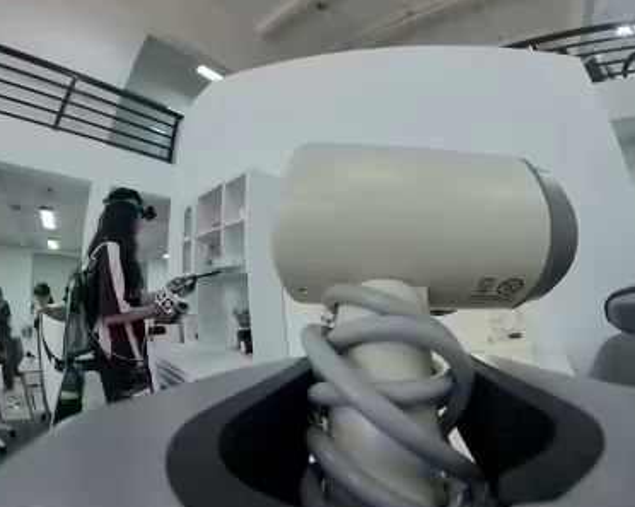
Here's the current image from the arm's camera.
Q1. How far from the surface at (207,21) is the surface at (330,244) in mm? No need to be exact.
A1. approx 5704 millimetres

Q2. the surface at (362,297) vs the surface at (192,181), which is further away
A2. The surface at (192,181) sits farther back.

Q3. Is the camera more than 40 millimetres away from the hair dryer @ (415,231)? (Y/N)
A3. Y.

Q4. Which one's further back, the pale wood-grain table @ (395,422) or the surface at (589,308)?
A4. I can't answer that: there isn't a pale wood-grain table in the photo.

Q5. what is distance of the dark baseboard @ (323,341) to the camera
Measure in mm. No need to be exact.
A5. No dark baseboard in view, so I can't say.

